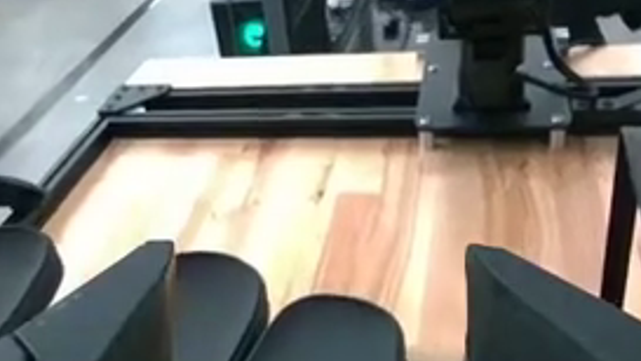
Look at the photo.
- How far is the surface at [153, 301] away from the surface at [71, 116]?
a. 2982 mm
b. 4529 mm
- a
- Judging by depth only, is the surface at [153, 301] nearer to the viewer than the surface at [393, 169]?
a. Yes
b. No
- a
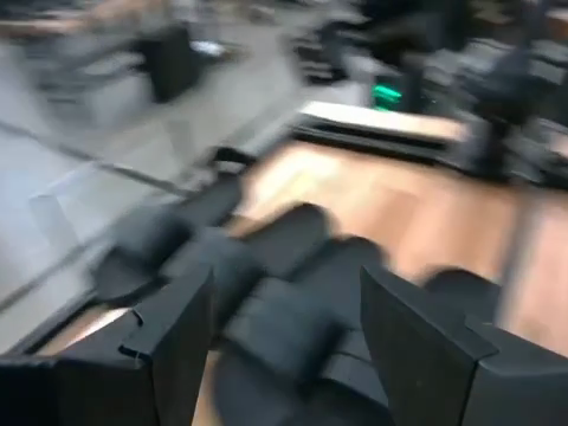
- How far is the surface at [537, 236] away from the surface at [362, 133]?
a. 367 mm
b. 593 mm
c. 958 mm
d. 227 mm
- a
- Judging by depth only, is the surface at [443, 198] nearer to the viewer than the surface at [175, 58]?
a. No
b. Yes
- b
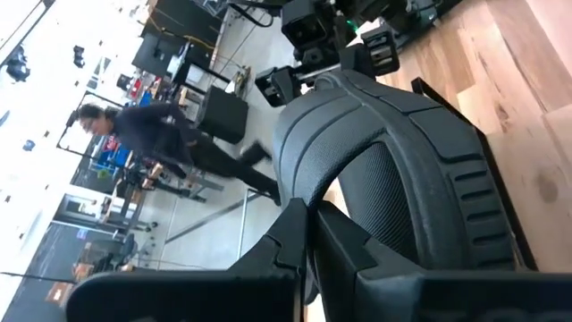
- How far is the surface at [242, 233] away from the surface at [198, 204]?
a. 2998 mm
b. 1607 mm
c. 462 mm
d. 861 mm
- b
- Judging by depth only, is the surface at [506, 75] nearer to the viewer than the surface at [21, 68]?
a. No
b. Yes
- b
